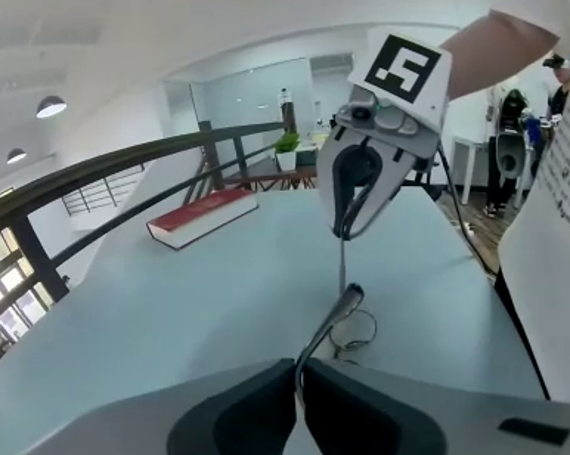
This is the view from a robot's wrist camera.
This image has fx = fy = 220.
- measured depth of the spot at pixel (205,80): 15.6 feet.
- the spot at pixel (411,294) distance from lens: 0.9 feet.
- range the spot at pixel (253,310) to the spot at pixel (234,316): 0.1 feet.
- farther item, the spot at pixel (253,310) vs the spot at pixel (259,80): The spot at pixel (259,80).
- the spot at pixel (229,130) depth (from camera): 5.0 feet.
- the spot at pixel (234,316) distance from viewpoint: 0.9 feet.
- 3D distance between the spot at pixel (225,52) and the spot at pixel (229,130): 9.4 feet.
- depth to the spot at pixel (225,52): 10.5 feet.
